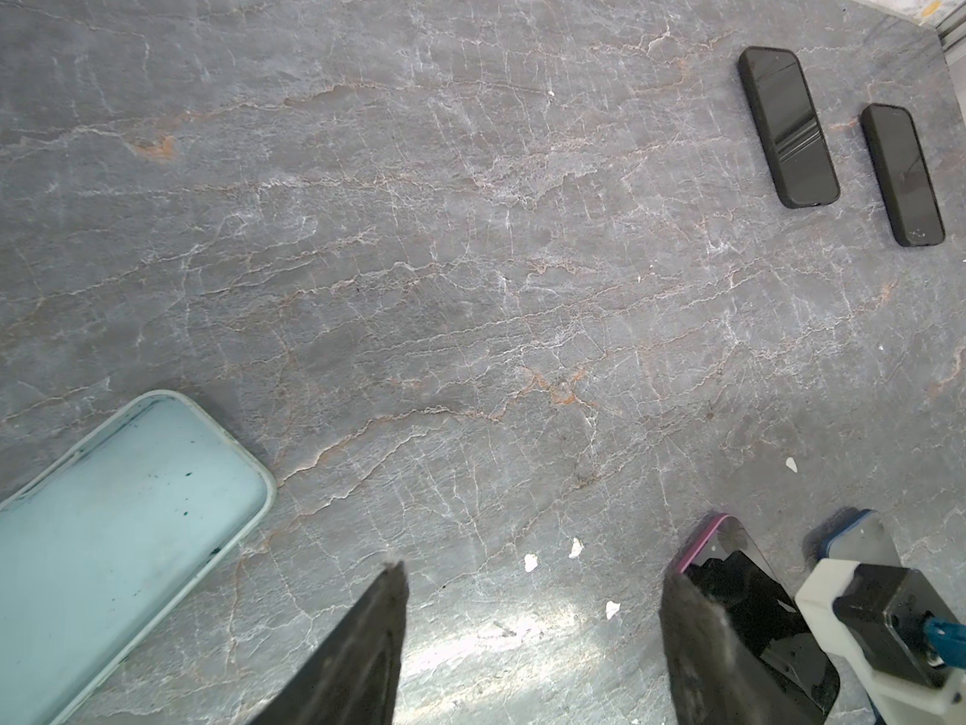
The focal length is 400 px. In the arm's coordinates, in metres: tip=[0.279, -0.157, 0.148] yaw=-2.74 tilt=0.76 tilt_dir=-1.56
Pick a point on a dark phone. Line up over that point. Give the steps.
Dark phone: at (788, 127)
Going straight down, the gripper lands at: (441, 514)
Offset right in the image ≈ 0.303 m
Offset up in the image ≈ 0.308 m
Image right, in the arm's axes = (cos(yaw), sin(yaw)) = (cos(-2.74), sin(-2.74)) = (-0.920, -0.391)
Image up, in the arm's axes = (-sin(yaw), cos(yaw)) = (0.391, -0.920)
Move = offset right × image right + offset up × image up = 0.303 × (-0.920, -0.391) + 0.308 × (0.391, -0.920) = (-0.158, -0.402) m
Target = tip + move = (0.279, -0.157) + (-0.158, -0.402) = (0.121, -0.559) m
Length of the move = √((-0.158)² + (-0.402)²) = 0.432 m
Lined up before the move (within 0.02 m)? 0.432 ≥ 0.02, so no
